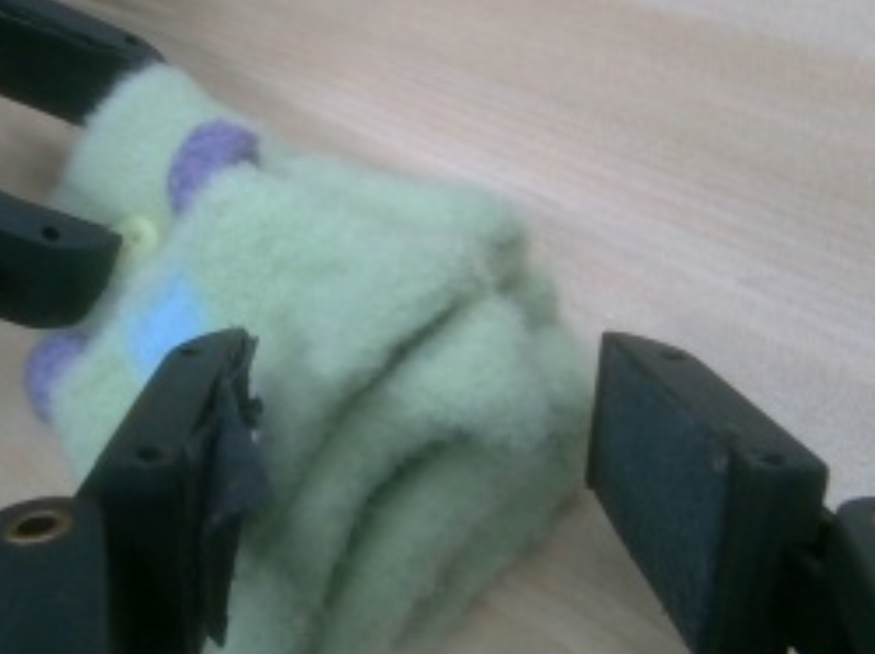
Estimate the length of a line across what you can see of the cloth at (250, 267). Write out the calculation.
Real size ≈ 11.4 cm
Edges: (142, 75), (451, 624)
Size in pixels = sqrt((451 - 142)^2 + (624 - 75)^2) = 630 px
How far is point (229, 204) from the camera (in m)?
0.104
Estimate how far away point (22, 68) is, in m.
0.171
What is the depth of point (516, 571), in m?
0.129
